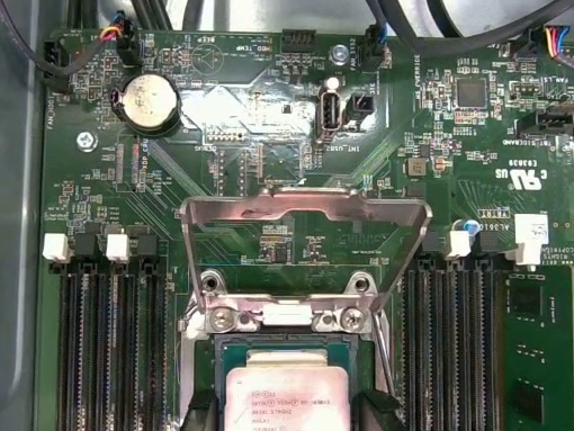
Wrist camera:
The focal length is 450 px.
Say the depth of the cpu cover at (304,203). No need to be exact. Spell it out.
Answer: seventeen centimetres
Relative to the camera, is point (367,134) farther off than point (544,396)?
Answer: yep
Does point (17,18) lie beyond 7 centimetres of the camera?
Answer: yep
At what distance from the camera does point (101,406) appear? No need to be exact. Spell it out.
Answer: fifteen centimetres
Give me the direct distance from point (367,134) to the cpu cover at (304,203). No need to be exact. Spell it out.
Answer: four centimetres
Compute the norm of the vector from point (195,9) to point (101,406). No need to be exact. Spell it out.
Answer: sixteen centimetres
